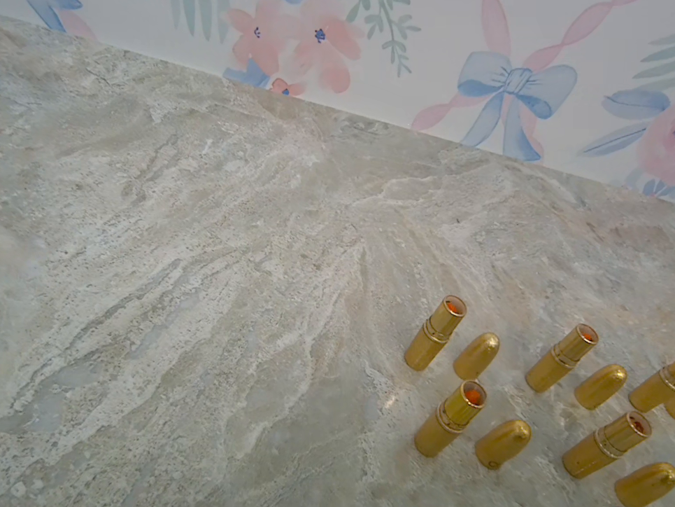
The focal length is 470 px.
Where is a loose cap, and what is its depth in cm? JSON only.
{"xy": [600, 385], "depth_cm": 35.2}
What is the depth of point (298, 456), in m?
0.267
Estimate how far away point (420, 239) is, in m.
0.432
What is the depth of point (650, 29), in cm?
52.6
